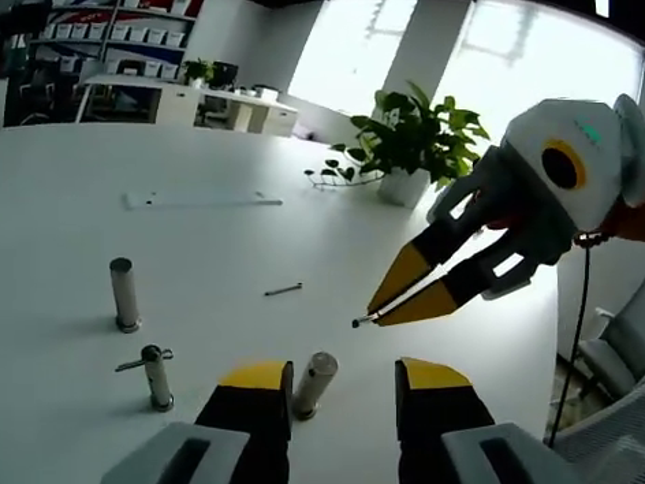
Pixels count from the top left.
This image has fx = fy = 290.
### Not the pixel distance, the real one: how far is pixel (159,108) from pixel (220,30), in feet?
10.4

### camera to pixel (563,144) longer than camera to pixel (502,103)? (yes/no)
No

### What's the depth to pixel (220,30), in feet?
13.2

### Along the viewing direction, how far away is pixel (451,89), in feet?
7.3

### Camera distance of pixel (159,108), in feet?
7.3

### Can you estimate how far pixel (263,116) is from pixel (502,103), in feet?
8.4

